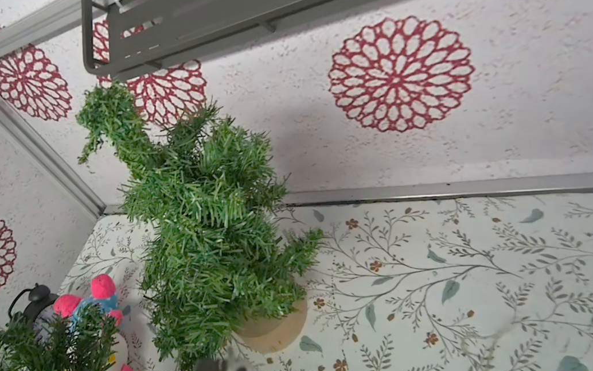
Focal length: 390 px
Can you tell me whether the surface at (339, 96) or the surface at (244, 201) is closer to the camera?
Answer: the surface at (244, 201)
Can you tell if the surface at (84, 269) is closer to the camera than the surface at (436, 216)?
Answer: no
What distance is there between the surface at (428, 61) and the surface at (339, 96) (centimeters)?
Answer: 11.7 centimeters
